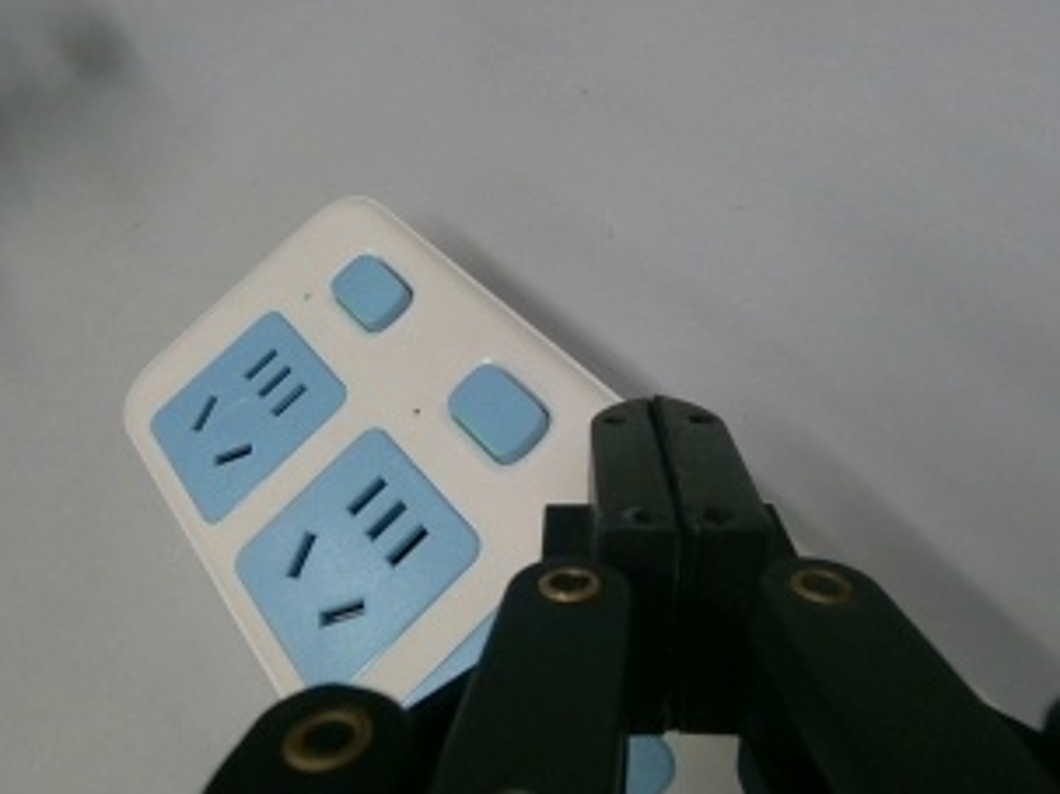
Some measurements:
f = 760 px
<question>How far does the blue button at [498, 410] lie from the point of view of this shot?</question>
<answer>125 millimeters or so.</answer>
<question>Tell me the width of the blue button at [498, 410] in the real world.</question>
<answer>12 millimeters</answer>
